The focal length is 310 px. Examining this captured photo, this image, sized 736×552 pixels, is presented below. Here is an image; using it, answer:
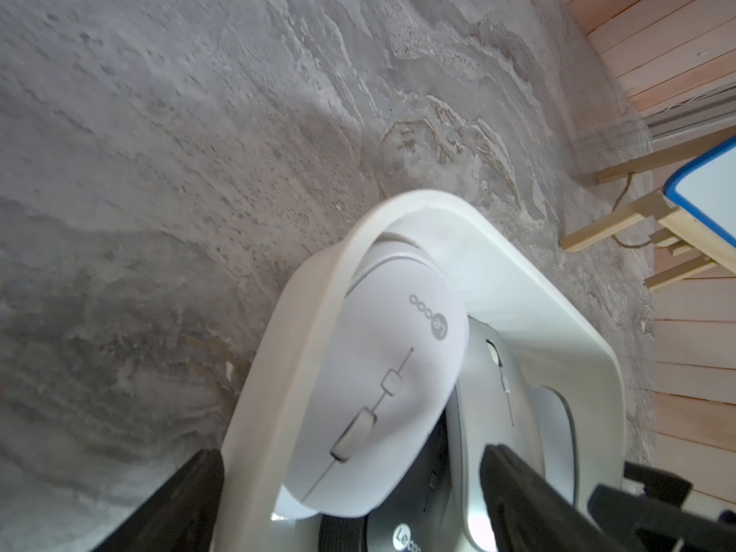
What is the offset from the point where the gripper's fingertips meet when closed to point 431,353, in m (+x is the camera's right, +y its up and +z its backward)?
(0.027, 0.027, -0.016)

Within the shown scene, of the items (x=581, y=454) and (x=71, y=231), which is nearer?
(x=71, y=231)

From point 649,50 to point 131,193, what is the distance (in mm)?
609

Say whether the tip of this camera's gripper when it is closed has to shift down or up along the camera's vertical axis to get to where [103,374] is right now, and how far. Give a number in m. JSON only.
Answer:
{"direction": "up", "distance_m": 0.022}

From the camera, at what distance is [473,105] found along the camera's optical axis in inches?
9.15

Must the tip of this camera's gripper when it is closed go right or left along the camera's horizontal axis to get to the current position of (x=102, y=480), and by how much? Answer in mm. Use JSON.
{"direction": "left", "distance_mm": 82}

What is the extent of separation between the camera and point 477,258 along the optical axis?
13.4 centimetres

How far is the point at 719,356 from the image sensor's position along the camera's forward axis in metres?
0.526

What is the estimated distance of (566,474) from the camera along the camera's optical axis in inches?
7.76

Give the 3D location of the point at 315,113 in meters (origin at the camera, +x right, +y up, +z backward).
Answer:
(-0.026, 0.074, -0.151)

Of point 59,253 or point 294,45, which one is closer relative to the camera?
point 59,253

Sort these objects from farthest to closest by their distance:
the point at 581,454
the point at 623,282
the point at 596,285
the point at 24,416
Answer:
the point at 623,282, the point at 596,285, the point at 581,454, the point at 24,416

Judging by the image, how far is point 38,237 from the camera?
0.292ft

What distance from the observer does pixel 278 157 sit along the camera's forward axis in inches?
5.43

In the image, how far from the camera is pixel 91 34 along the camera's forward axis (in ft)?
0.326

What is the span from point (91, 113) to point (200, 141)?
0.107 ft

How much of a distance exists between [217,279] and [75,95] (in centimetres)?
7.0

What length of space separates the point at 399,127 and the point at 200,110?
109mm

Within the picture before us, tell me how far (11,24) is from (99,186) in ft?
0.154

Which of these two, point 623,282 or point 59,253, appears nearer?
point 59,253

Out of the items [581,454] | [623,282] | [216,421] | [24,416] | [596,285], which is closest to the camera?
[24,416]

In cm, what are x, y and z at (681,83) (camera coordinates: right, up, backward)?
(47.7, 27.5, -50.4)

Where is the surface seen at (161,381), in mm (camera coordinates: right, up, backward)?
(-74, -36, -107)

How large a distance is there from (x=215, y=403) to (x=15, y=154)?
0.319 feet

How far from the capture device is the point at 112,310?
9.9cm

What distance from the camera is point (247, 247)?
5.04 inches

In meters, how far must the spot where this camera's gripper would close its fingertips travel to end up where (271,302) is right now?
0.068
